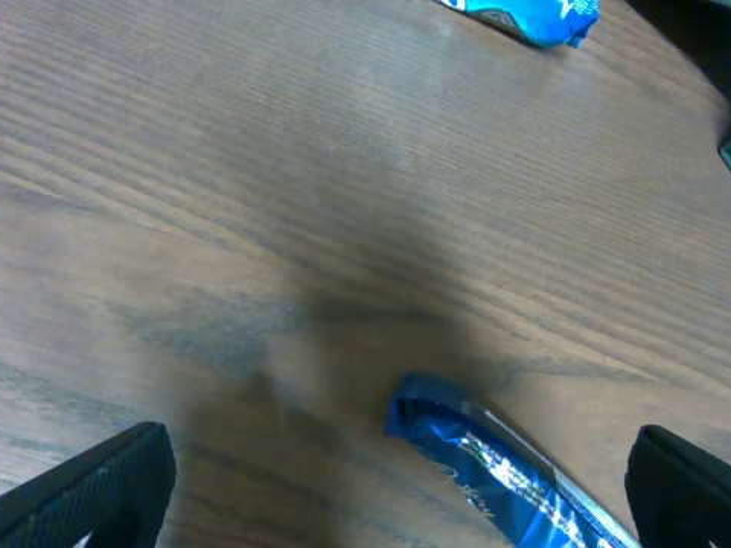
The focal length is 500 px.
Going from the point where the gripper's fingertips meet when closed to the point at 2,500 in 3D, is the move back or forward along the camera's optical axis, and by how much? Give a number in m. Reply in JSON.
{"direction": "back", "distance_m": 0.028}

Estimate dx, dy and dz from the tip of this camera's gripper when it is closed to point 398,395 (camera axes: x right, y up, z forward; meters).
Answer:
(0.007, -0.011, 0.088)

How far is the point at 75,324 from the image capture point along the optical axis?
0.186 m

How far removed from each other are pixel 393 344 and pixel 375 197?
70mm

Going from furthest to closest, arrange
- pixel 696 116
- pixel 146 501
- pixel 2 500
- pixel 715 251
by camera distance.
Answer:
pixel 696 116, pixel 715 251, pixel 146 501, pixel 2 500

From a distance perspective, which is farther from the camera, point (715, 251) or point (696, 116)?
point (696, 116)

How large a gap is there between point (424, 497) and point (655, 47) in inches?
12.35

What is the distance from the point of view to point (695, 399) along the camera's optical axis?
22.0 cm

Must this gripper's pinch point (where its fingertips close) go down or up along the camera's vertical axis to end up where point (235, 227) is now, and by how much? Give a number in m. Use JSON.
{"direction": "up", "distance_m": 0.053}

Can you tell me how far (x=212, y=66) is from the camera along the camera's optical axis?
0.786 feet

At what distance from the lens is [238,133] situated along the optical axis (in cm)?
22.8

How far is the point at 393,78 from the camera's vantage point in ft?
0.846

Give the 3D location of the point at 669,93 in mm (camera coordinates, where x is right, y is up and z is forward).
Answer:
(190, 113, 296)

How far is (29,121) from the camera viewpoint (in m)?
0.212

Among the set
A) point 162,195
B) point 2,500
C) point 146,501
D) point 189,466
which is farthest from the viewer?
point 162,195

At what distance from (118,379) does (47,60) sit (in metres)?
0.148

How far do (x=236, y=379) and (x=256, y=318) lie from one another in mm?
25

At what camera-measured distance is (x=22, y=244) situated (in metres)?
0.193

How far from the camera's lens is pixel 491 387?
0.673 ft

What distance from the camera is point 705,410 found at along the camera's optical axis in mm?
219

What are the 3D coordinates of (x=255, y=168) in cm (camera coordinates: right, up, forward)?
(-4.9, 4.7, 22.3)

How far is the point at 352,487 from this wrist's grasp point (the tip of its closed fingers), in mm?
98

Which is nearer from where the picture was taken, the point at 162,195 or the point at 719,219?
the point at 162,195

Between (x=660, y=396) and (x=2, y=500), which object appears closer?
(x=2, y=500)

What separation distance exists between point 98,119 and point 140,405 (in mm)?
124

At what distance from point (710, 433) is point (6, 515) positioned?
25.7cm

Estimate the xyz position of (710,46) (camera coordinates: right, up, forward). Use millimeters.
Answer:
(237, 157, 323)
